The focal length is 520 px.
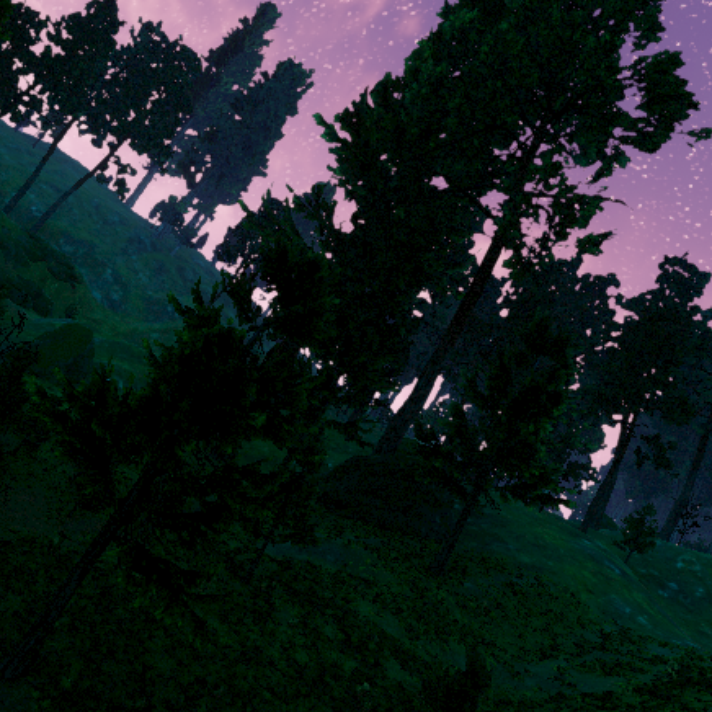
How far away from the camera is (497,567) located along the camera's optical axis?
1403 inches

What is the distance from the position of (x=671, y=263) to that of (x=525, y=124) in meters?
30.9

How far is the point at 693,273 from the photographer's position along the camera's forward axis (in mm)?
70124

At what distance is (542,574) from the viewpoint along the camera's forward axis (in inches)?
1444

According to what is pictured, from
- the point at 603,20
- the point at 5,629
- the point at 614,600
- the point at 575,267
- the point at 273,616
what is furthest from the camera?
the point at 575,267

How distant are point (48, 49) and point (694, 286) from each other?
8477 centimetres

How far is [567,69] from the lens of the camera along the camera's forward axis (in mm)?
40335

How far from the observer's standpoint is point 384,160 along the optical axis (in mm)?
55754

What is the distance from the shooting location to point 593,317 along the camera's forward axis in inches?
3005

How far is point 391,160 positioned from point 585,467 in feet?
138

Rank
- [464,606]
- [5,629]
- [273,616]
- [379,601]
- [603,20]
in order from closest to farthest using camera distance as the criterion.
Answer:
[5,629] → [273,616] → [379,601] → [464,606] → [603,20]

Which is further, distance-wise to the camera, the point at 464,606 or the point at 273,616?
the point at 464,606

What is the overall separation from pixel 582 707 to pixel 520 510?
28581mm

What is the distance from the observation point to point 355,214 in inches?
1623

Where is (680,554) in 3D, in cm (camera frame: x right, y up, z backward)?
(3150, -1895, -5788)

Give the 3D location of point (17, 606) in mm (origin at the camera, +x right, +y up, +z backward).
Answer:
(-8858, -6421, -13603)

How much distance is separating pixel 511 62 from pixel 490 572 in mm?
34147

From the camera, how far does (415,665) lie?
20.8 meters

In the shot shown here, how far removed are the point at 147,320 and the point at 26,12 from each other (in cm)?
4294

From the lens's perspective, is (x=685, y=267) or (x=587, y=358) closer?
(x=685, y=267)

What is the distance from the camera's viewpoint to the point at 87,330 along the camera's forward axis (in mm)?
41148

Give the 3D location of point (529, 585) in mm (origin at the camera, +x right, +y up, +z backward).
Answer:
(10077, -13334, -34258)

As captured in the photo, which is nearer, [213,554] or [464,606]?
[213,554]
